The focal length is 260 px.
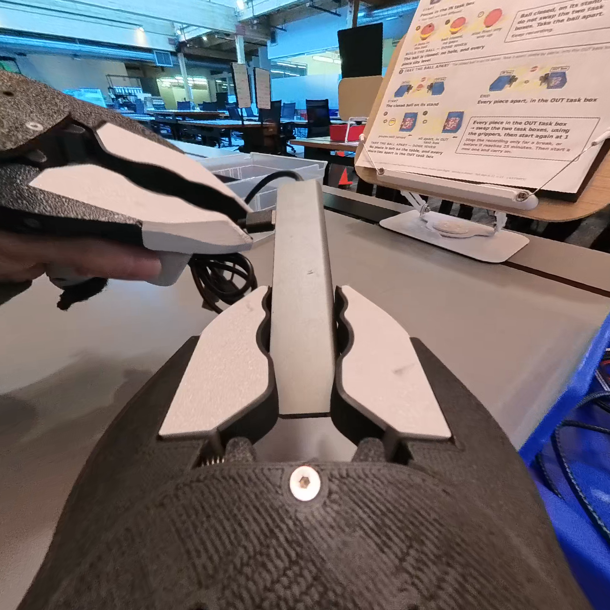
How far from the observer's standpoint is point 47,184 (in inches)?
4.12

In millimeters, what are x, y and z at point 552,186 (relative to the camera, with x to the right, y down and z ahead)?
(280, -134, 289)

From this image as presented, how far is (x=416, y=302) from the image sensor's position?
1.002 ft

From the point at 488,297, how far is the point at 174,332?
36.3 centimetres

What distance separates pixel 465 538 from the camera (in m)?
0.043

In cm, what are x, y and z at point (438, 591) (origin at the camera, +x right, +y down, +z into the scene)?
(2.0, 4.3, 3.8)

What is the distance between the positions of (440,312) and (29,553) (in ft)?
1.154

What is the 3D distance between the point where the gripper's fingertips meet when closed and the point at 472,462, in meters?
0.104

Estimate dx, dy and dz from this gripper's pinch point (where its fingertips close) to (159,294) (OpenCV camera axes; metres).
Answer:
(-0.177, -0.006, 0.167)

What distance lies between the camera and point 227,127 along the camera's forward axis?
287.5 cm

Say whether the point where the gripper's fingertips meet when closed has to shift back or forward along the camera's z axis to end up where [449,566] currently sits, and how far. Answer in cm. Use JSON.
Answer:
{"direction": "back", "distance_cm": 10.4}

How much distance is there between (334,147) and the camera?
1.872m

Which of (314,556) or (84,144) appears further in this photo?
(84,144)

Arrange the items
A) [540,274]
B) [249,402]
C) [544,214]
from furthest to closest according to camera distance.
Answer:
[540,274]
[544,214]
[249,402]

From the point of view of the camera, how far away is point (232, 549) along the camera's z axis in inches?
1.65

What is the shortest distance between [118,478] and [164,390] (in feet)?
0.073

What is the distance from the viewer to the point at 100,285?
16.4 centimetres

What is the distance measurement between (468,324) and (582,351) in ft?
0.318

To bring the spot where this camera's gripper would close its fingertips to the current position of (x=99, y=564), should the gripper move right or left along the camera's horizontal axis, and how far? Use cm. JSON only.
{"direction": "left", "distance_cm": 3.3}

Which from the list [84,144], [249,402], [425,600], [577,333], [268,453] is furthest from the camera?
[577,333]

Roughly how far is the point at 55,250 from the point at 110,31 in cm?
788.7

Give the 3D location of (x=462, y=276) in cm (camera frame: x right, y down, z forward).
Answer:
(21.9, -4.0, 35.6)

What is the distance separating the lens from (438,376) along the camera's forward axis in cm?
7.8

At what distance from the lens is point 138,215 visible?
0.115 metres

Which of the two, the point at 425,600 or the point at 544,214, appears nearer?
the point at 425,600

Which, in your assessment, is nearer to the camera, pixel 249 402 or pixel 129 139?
pixel 249 402

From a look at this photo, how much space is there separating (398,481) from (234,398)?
4.4 cm
